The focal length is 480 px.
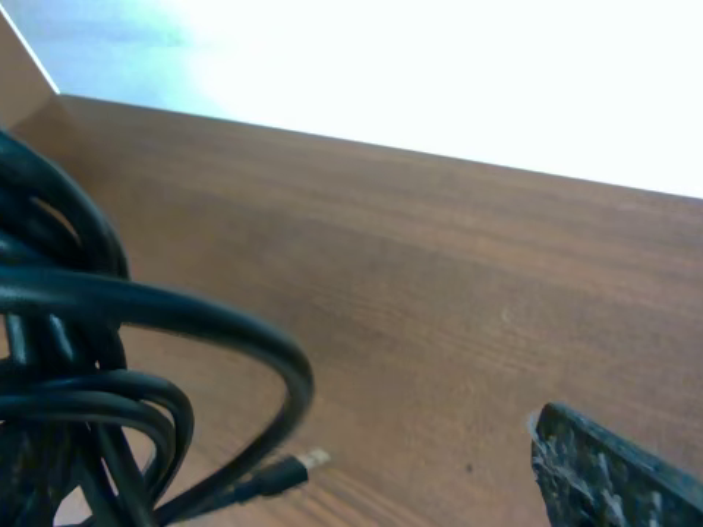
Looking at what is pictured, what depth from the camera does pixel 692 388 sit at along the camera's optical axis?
37.7 centimetres

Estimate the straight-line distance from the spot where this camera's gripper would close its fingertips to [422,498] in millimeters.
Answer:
292

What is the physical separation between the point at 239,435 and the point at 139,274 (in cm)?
24.6

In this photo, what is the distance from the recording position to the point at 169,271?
1.733 ft

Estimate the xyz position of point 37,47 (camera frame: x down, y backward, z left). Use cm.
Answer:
(-39.8, -81.2, 57.7)

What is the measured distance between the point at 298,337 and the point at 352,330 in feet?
0.170

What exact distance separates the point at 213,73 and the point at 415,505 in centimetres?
59.7

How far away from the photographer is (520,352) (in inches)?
16.24

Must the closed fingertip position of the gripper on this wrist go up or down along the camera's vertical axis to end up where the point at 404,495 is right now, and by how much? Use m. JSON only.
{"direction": "down", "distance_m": 0.134}

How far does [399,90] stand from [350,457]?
1.298ft

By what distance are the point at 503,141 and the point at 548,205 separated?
88 millimetres

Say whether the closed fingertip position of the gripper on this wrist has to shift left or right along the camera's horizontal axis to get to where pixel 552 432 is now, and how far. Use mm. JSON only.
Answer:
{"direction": "right", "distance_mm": 47}

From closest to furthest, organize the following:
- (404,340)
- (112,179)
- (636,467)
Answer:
(636,467) < (404,340) < (112,179)

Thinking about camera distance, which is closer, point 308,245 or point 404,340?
point 404,340

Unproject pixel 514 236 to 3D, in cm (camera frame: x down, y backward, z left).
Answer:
(-2.7, -49.4, -16.2)

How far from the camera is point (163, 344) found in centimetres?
46.3

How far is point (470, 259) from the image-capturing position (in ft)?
1.580

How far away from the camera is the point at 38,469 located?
3.01 inches

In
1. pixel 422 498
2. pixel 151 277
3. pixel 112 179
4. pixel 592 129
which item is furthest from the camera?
pixel 112 179

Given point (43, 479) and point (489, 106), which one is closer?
point (43, 479)

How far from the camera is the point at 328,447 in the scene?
14.90 inches

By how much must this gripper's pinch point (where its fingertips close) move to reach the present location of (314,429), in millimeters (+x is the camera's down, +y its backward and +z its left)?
(102, -294, 21)

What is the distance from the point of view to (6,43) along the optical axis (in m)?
0.793

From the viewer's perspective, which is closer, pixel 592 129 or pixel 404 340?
pixel 404 340

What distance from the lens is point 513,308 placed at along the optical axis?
0.441 metres

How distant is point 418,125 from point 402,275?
20.1 cm

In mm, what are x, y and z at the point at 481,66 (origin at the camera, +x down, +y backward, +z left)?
(-197, -488, -128)
